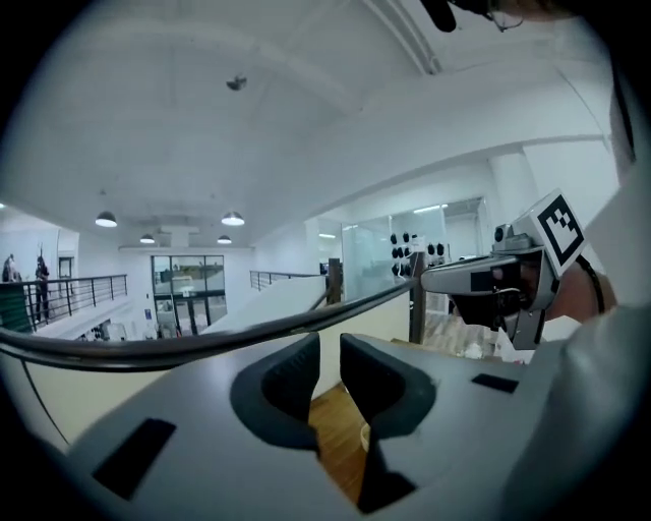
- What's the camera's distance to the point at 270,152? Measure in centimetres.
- 259 cm.
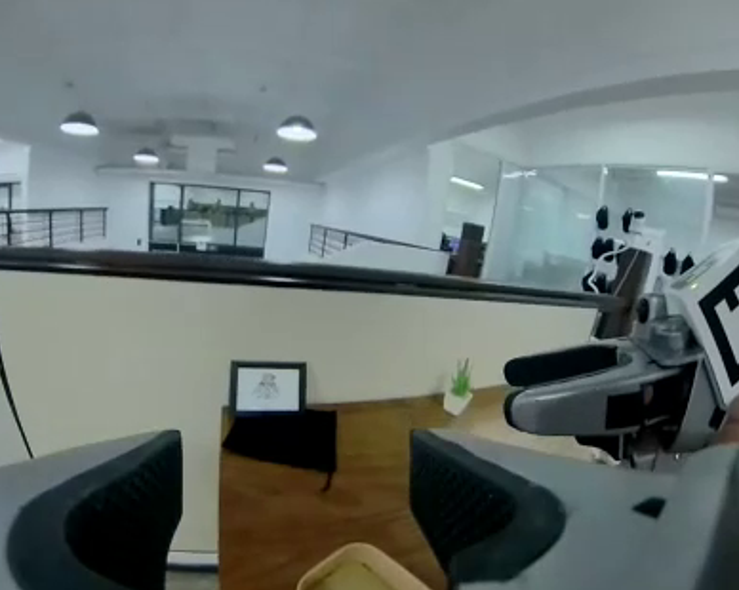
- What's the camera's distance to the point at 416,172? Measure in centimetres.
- 356 cm.
